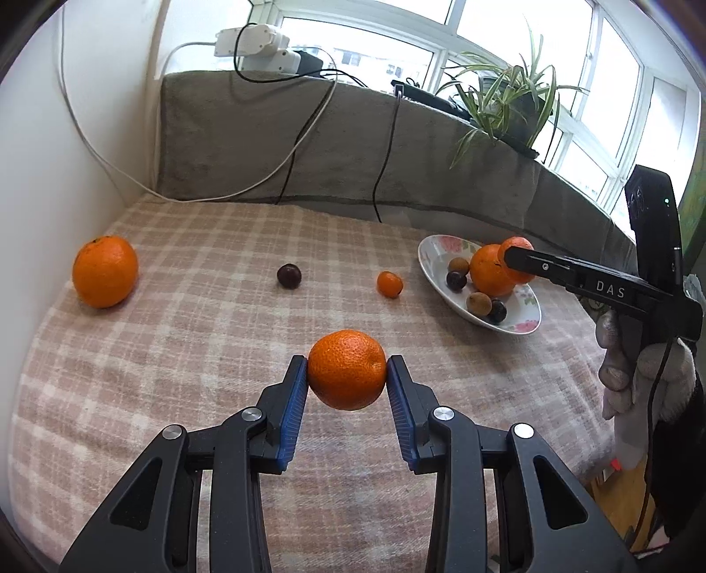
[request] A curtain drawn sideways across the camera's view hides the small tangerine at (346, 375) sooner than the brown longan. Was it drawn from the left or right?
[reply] left
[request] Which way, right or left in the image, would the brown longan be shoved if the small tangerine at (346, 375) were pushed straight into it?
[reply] right
